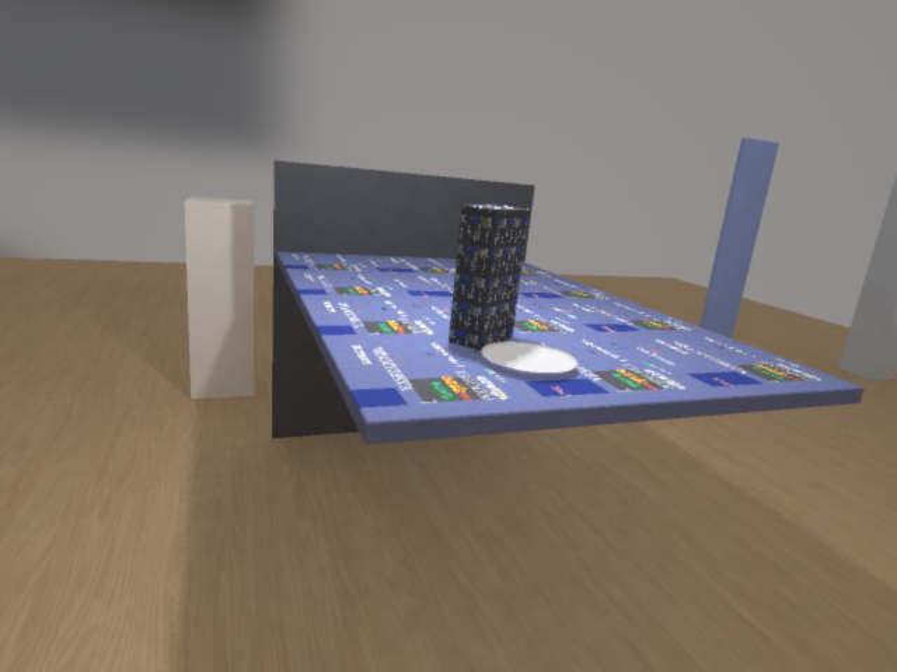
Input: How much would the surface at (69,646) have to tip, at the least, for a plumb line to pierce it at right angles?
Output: Roughly 0°
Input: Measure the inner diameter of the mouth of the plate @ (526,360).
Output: Roughly 153 millimeters
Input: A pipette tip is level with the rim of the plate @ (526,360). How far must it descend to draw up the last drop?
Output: Roughly 11 millimeters
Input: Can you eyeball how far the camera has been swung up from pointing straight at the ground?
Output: Roughly 74°
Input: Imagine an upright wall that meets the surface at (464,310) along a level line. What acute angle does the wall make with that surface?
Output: Roughly 0°
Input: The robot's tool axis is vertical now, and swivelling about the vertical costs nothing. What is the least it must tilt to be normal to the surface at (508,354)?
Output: Roughly 2°
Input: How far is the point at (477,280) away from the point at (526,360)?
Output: Roughly 157 millimeters
